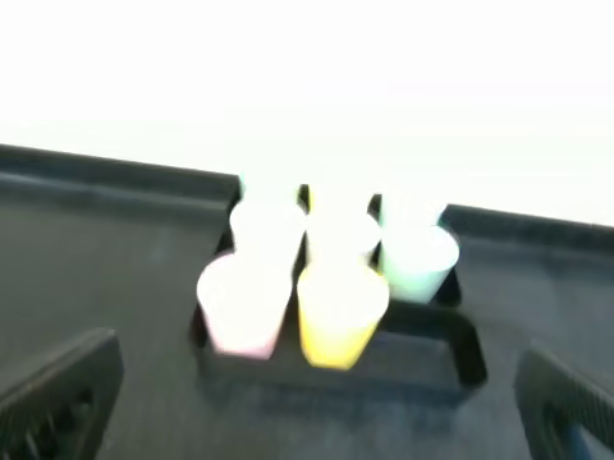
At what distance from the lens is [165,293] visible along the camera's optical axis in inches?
17.39

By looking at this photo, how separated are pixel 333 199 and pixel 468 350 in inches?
8.12

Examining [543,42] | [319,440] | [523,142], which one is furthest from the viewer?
[523,142]

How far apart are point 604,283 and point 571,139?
0.192 metres

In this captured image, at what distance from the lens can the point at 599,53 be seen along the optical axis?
48.0 cm

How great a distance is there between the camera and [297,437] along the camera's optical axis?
1.118ft

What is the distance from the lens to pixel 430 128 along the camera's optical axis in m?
0.542

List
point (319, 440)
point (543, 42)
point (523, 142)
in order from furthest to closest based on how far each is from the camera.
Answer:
point (523, 142), point (543, 42), point (319, 440)

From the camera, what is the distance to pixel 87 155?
546mm

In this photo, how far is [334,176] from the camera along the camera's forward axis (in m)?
0.514

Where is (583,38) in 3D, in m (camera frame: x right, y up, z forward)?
(0.311, 0.215, 0.468)

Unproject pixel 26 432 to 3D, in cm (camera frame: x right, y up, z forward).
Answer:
(-4.6, -3.3, 6.6)

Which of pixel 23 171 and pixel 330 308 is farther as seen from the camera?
pixel 23 171

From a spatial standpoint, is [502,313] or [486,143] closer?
[502,313]

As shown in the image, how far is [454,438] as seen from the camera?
35.6cm

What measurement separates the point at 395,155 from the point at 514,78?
166 millimetres

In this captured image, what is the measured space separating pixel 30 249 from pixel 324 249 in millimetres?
339

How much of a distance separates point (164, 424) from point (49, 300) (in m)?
0.188

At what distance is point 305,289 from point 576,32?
420 mm

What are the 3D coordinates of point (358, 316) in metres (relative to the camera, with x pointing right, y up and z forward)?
(0.044, -0.074, 0.355)

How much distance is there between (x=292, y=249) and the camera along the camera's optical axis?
418 mm

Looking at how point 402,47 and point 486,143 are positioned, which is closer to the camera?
point 402,47

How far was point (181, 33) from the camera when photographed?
46.4cm
